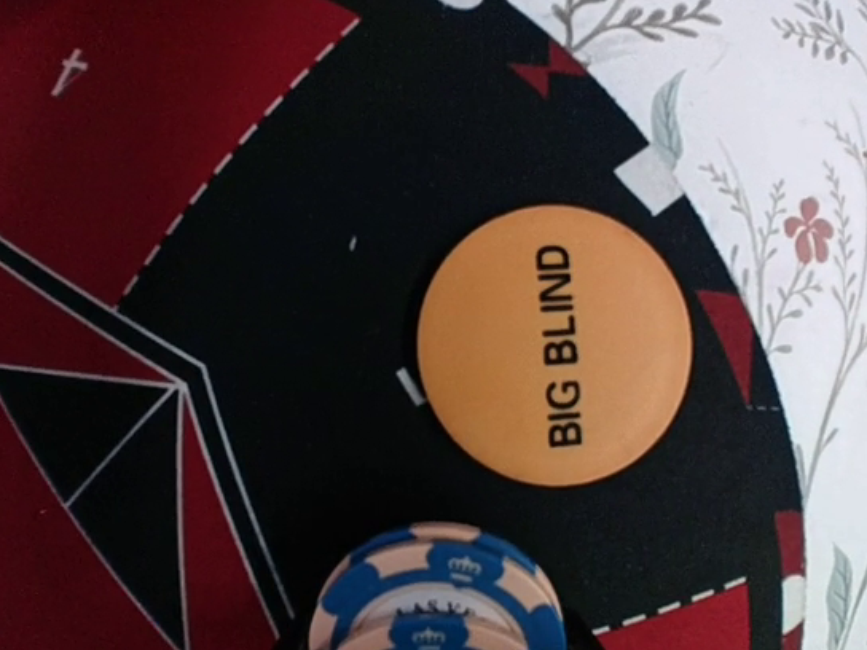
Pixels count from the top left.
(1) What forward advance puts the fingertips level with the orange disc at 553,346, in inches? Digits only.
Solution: 0.8
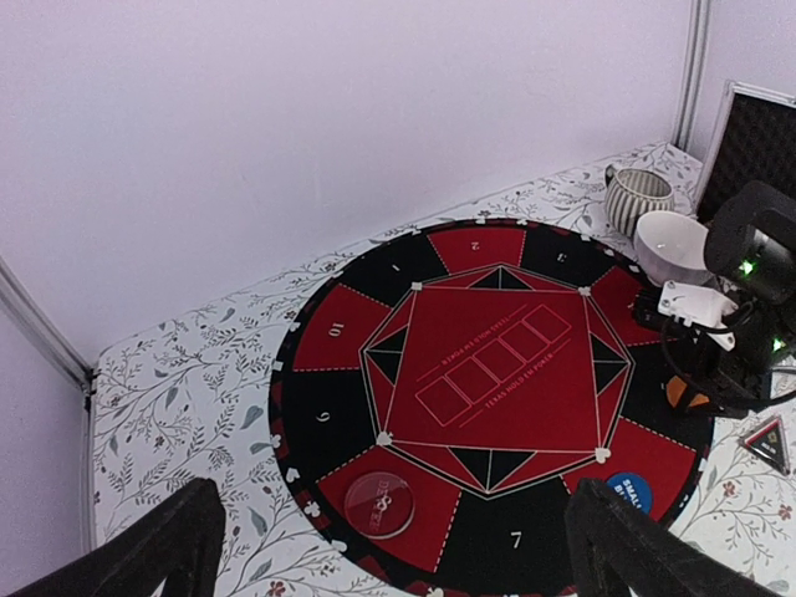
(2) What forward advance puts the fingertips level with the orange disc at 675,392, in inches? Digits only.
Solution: 8.6
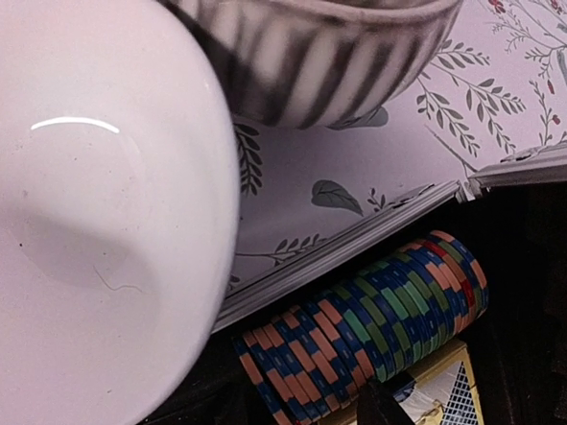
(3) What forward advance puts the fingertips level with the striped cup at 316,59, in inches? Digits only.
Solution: 0.4
